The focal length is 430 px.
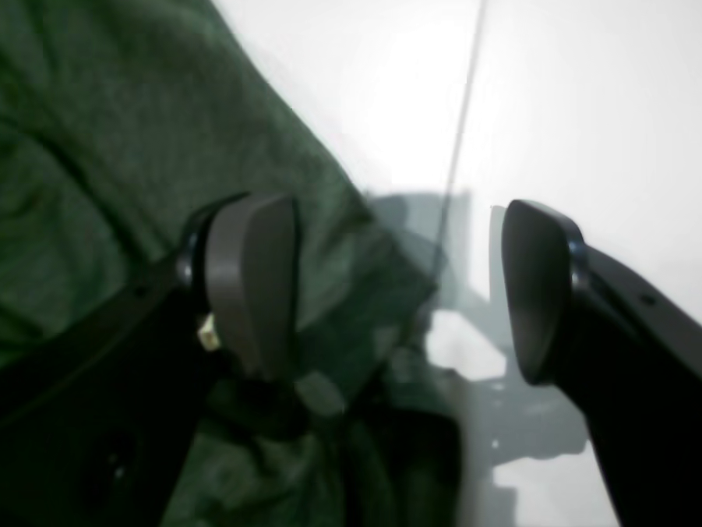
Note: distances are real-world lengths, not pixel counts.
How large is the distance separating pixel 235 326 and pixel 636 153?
0.119 m

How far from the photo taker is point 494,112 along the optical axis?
4.82 inches

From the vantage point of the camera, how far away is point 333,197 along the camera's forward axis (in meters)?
0.114

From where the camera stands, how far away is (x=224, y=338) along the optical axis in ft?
0.276

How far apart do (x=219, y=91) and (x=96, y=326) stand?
72 mm

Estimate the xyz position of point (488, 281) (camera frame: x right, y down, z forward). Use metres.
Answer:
(0.045, 0.006, 0.136)

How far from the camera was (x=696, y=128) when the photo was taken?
0.112 m

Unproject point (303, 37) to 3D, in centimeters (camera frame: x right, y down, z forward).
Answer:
(-1.3, -6.6, 12.7)

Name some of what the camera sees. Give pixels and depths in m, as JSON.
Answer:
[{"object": "shirt", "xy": [51, 178], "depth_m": 0.130}]

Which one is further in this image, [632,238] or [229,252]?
[632,238]

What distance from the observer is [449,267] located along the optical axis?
5.37 inches

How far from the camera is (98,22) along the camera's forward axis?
0.117 metres

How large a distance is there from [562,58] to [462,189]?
45 mm

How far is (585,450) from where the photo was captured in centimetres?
14.4

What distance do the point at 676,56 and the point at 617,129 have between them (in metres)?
0.023

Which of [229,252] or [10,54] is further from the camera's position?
[10,54]

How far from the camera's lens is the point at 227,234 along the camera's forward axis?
8.1cm
